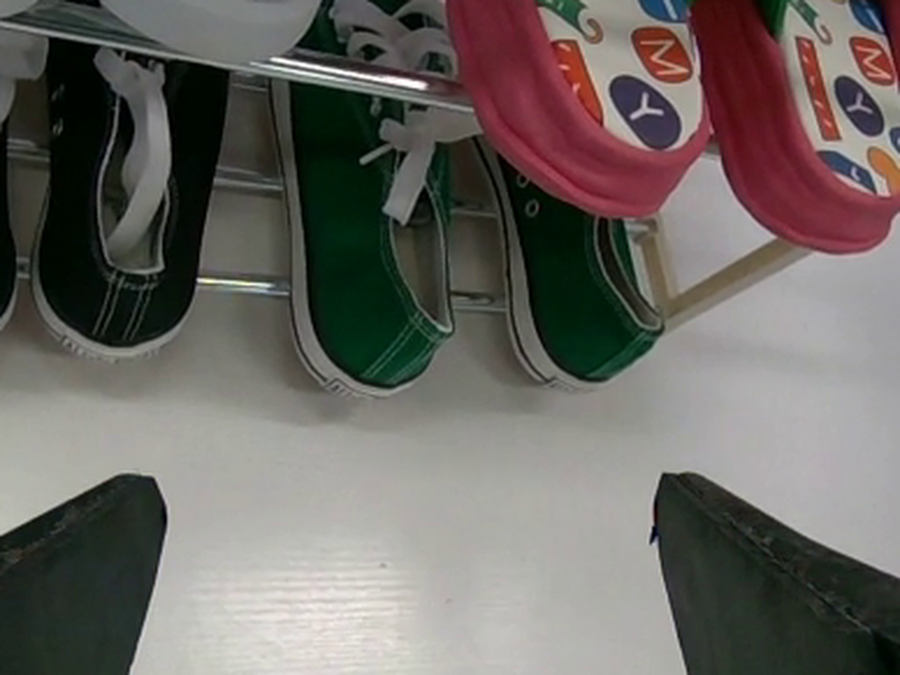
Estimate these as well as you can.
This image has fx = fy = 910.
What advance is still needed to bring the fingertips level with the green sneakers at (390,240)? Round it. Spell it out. twenty-two centimetres
